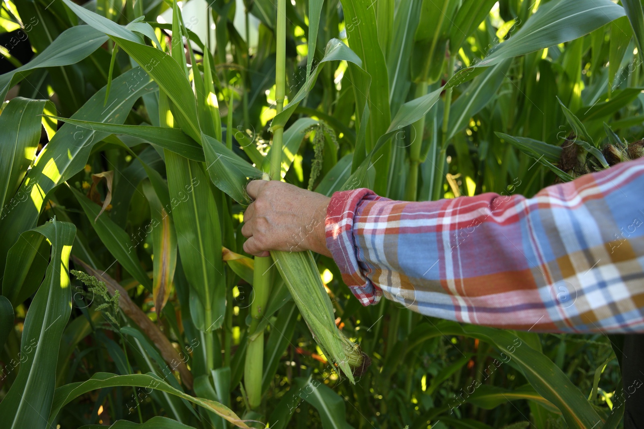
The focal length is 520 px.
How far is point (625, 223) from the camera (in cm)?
43.9
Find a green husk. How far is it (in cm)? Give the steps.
Position in the image: (318, 310)
Edge pixels: (285, 251), (354, 382)
Size in pixels = sqrt((354 - 285)**2 + (382 - 251)**2) = 148 px
True size ~ 17.7 cm
Distance = focal length * true size / size in pixels = 520 * 17.7 / 148 = 62.2 cm
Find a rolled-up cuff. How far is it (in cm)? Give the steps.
Position in the image: (347, 243)
Edge pixels: (338, 191), (362, 305)
Size in pixels = sqrt((362 - 338)**2 + (305 - 191)**2) = 116 px
True size ~ 12.5 cm
Distance = focal length * true size / size in pixels = 520 * 12.5 / 116 = 56.0 cm
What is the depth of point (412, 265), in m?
0.51
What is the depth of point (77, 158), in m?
0.69
